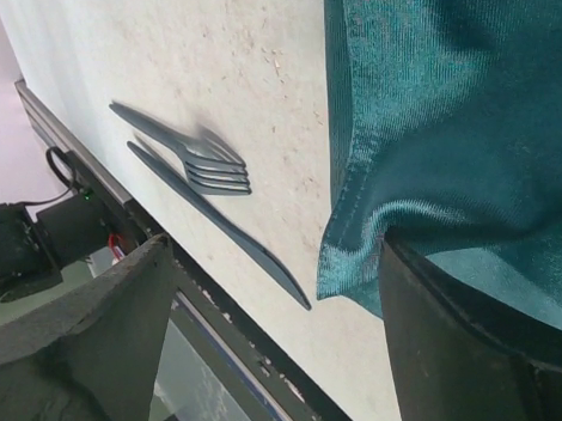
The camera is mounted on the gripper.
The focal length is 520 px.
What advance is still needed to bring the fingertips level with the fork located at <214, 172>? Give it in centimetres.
That'd be 8.5cm.
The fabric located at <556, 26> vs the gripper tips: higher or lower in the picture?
In the picture, the fabric located at <556, 26> appears higher than the gripper tips.
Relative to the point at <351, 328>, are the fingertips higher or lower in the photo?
In the photo, the fingertips appear higher than the point at <351, 328>.
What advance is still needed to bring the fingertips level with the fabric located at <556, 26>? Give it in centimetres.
That'd be 0.7cm.
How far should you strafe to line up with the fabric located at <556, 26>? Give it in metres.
That's 0.056m to the right.
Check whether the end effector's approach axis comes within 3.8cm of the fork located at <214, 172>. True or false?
false
